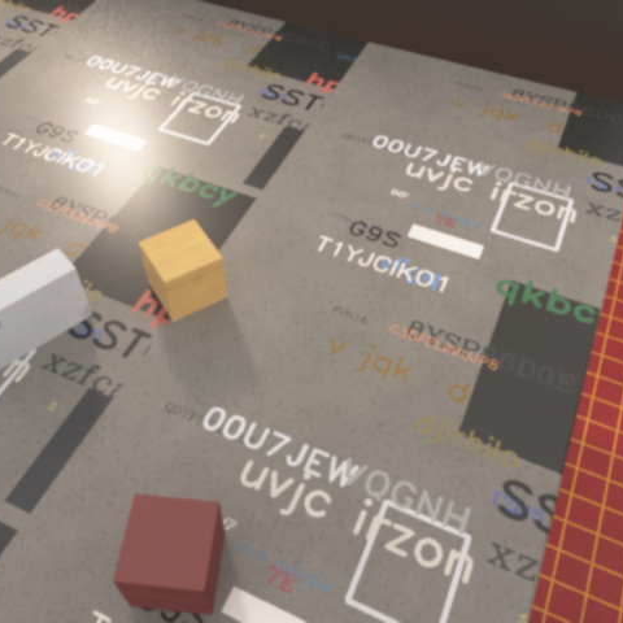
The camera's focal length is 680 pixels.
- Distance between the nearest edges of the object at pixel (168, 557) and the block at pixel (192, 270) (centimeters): 16
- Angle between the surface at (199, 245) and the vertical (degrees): 90
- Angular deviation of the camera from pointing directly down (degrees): 38
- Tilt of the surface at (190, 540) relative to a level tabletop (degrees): 0
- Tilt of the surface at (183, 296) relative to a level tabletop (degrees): 90
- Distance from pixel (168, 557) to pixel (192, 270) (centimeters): 21
